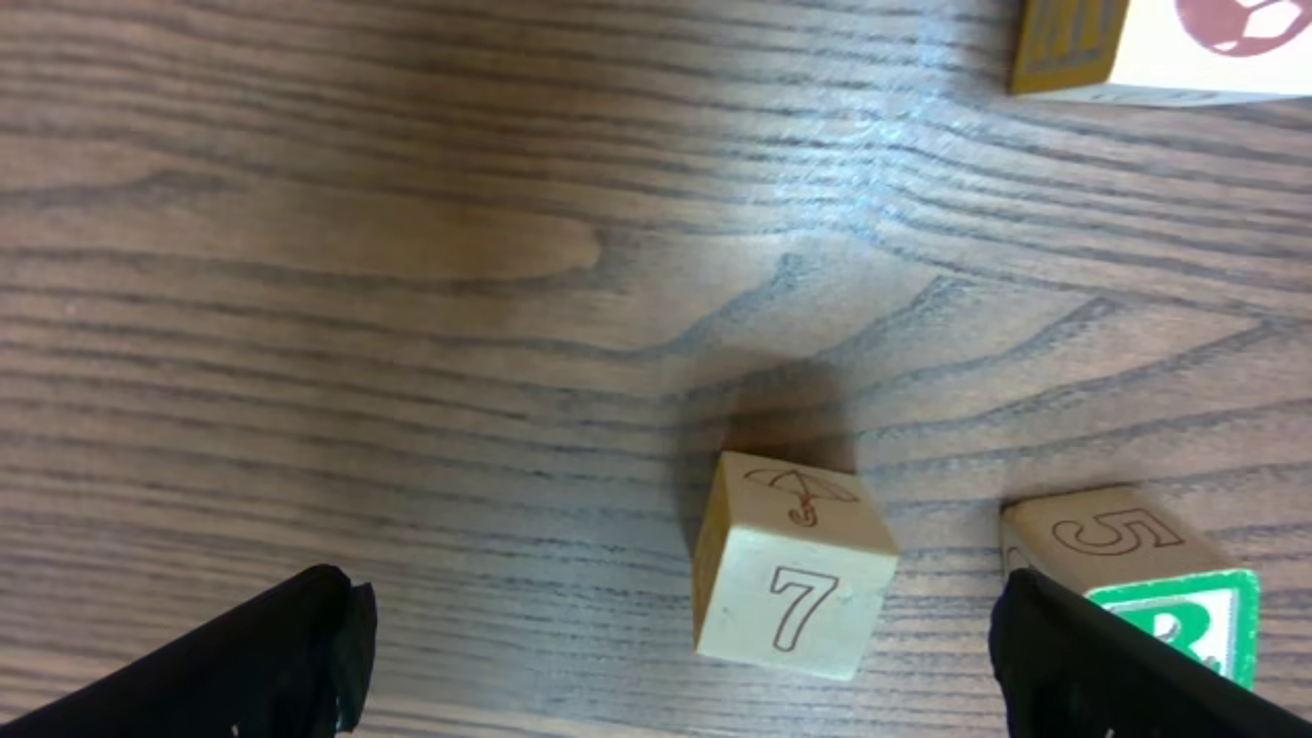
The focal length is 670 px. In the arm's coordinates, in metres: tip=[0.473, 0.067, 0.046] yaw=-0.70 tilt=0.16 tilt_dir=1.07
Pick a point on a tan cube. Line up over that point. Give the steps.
Tan cube: at (798, 564)
Where the gripper would land: (661, 461)
Error right in the image ~ 0.025 m
Error up in the image ~ -0.005 m
Image right, in the arm's axes = (cos(yaw), sin(yaw)) = (cos(-0.70), sin(-0.70)) = (0.765, -0.644)
Image up, in the arm's axes = (-sin(yaw), cos(yaw)) = (0.644, 0.765)
Move = error right * image right + error up * image up = 0.025 * (0.765, -0.644) + (-0.005) * (0.644, 0.765) = (0.016, -0.020) m
Goal = tip + move = (0.473, 0.067) + (0.016, -0.020) = (0.489, 0.047) m
Length of the move = sqrt(0.016**2 + (-0.020)**2) = 0.026 m
Lined up before the move (within 0.02 m)? 0.026 >= 0.02, so no
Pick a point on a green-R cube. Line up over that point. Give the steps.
Green-R cube: at (1142, 581)
Where the gripper would land: (661, 461)
Error right in the image ~ 0.085 m
Error up in the image ~ -0.007 m
Image right, in the arm's axes = (cos(yaw), sin(yaw)) = (cos(-0.70), sin(-0.70)) = (0.765, -0.644)
Image up, in the arm's axes = (-sin(yaw), cos(yaw)) = (0.644, 0.765)
Move = error right * image right + error up * image up = 0.085 * (0.765, -0.644) + (-0.007) * (0.644, 0.765) = (0.061, -0.060) m
Goal = tip + move = (0.473, 0.067) + (0.061, -0.060) = (0.534, 0.007) m
Length of the move = sqrt(0.061**2 + (-0.060)**2) = 0.086 m
Lined up before the move (within 0.02 m)? 0.086 >= 0.02, so no
